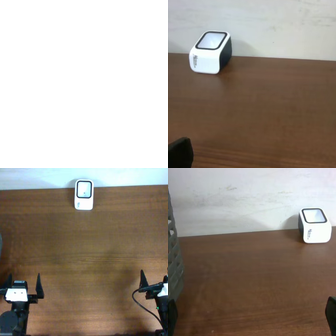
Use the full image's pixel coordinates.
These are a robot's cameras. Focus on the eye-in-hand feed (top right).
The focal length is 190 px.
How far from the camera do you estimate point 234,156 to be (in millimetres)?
300

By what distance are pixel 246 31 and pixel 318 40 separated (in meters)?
0.237

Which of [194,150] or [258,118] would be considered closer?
[194,150]

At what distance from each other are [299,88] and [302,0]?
267 mm

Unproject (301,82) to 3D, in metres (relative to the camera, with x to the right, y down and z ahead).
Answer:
(0.131, -0.004, 0.477)

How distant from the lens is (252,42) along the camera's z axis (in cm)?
62.7

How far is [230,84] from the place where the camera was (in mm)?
492

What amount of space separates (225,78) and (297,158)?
0.307 metres

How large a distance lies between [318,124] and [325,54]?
1.051 ft

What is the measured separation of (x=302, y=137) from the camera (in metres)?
0.318

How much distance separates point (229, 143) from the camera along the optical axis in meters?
0.325

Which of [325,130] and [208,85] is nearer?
[325,130]

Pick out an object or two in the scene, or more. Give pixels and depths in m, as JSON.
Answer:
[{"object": "scuffed white wall", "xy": [318, 17], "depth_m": 0.532}]

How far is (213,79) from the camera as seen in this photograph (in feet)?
1.703

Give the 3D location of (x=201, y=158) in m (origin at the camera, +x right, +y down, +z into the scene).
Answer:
(-0.075, 0.114, 0.303)

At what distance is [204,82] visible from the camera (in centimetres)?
51.0

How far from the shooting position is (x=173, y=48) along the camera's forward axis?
0.712 meters

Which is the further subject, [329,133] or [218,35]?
[218,35]
